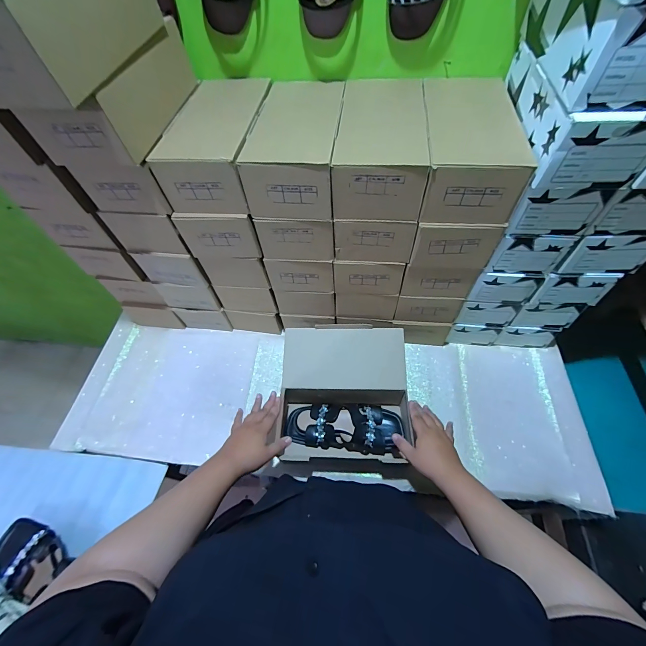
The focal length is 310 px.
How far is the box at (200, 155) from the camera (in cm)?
56.6
